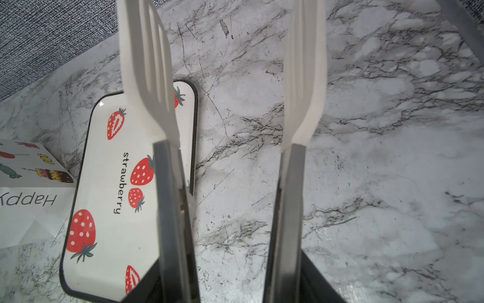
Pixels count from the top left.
**Relative to the hand, does the strawberry-print tray @ (x=105, y=170) fall on the left or right?**
left

**Along the approach direction, how far must the gripper still advance to reach the strawberry-print tray @ (x=105, y=170) (mm)? Roughly is fine. Number only.**
227

